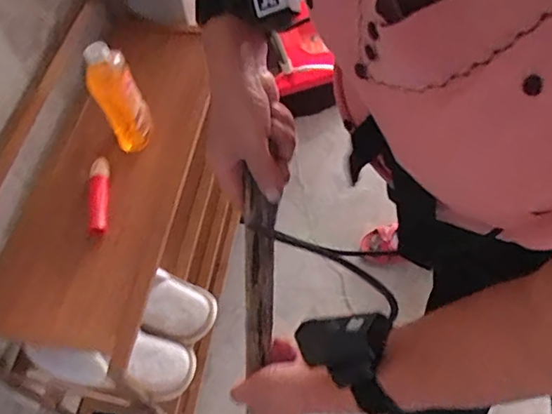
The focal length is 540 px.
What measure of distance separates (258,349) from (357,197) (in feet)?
2.848

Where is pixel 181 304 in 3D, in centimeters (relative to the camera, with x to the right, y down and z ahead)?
(-14.6, 15.1, 83.7)

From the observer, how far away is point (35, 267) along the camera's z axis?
2.461 feet

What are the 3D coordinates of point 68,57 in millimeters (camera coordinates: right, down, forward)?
(-343, -246, 891)

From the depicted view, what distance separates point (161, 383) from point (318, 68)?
3.209 ft

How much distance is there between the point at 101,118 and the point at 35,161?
0.146 m

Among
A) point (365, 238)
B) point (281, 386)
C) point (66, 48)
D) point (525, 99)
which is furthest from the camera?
point (365, 238)

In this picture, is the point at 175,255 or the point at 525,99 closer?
the point at 525,99

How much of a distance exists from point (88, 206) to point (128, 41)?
15.19 inches

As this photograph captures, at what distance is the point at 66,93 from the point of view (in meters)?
0.888

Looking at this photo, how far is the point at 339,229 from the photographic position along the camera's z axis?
1288 mm

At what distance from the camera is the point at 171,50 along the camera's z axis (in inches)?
40.91

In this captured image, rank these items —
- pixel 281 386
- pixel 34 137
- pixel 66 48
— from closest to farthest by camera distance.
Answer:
pixel 281 386
pixel 34 137
pixel 66 48

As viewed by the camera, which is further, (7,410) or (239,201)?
(7,410)

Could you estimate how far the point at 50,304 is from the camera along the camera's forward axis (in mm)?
717

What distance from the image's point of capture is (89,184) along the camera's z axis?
0.809m

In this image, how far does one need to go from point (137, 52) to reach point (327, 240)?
598mm

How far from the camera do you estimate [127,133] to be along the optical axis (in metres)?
0.845

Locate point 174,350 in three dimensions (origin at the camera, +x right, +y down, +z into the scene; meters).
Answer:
(-0.148, 0.209, 0.786)

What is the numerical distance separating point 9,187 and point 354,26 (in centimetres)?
64.8

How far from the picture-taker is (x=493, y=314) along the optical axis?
334 mm

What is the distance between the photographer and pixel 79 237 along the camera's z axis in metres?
0.778

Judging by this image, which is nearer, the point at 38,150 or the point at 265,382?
the point at 265,382
